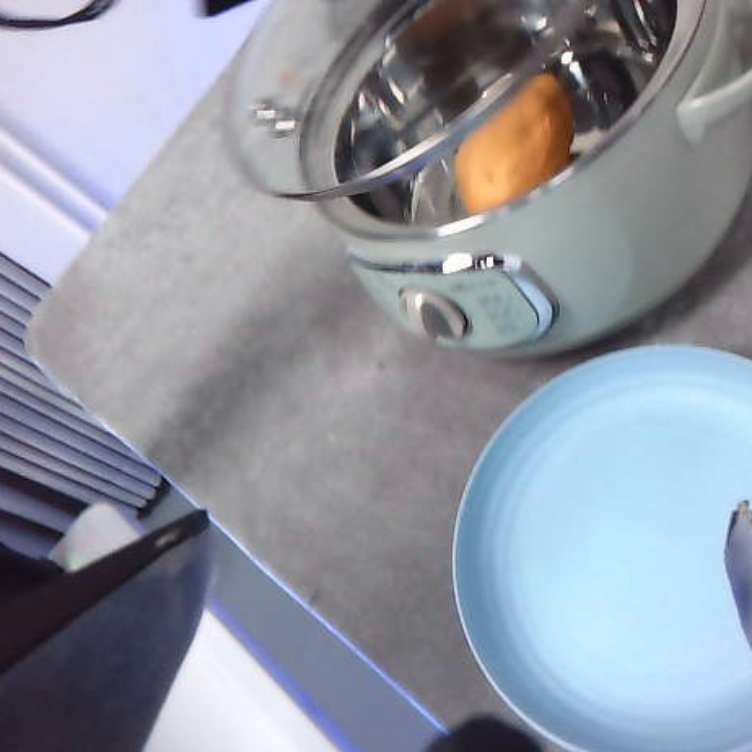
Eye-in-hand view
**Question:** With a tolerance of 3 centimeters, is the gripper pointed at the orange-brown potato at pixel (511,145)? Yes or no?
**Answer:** No.

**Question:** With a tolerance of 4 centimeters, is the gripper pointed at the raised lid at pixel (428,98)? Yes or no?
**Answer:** No.

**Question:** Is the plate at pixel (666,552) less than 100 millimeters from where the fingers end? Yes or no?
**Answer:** No.

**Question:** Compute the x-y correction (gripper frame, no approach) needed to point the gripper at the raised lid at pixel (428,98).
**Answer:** Left: 2.6 centimeters / up: 7.5 centimeters.

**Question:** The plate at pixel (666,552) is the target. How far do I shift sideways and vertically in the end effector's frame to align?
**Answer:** Right: 9.5 centimeters / down: 13.3 centimeters.

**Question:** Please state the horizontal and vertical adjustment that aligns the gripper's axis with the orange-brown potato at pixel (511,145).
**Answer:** Right: 2.2 centimeters / up: 5.1 centimeters.

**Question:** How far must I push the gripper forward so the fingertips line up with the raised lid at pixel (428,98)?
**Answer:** 36.0 centimeters.

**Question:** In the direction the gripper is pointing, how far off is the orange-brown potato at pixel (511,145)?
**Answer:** 30.5 centimeters.

